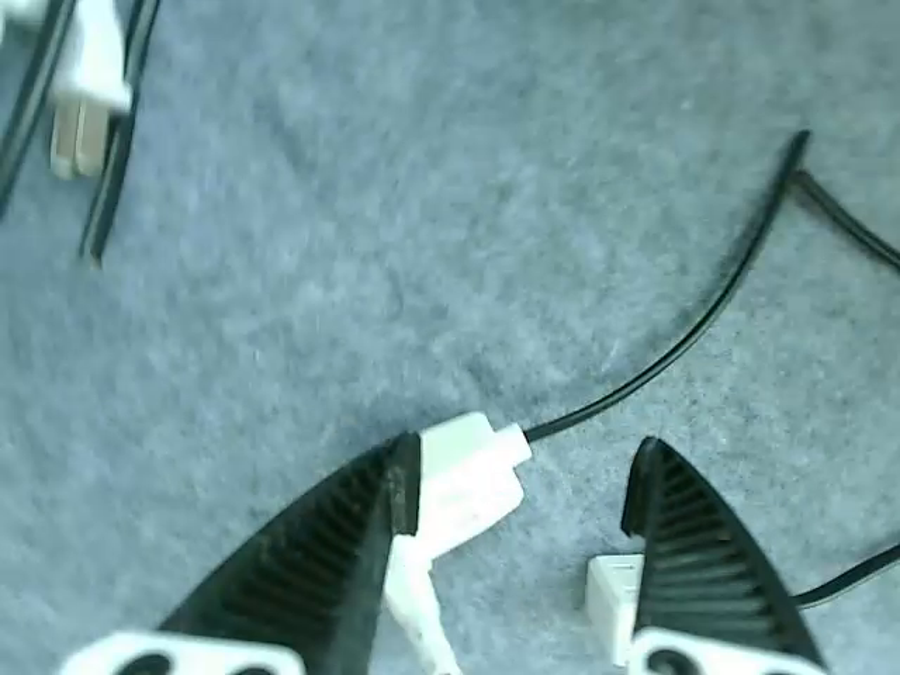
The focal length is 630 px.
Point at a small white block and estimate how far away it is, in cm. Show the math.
Pixel: (612, 605)
Opposite edges: (603, 648), (616, 555)
Size in pixels = √((616 − 603)² + (648 − 555)²) = 94 px
True size ≈ 2.7 cm
Depth = focal length × true size ÷ size in pixels = 630 × 2.7 ÷ 94 = 18.1 cm
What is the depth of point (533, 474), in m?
0.199
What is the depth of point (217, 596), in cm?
8.4
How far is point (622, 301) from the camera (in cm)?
19.5
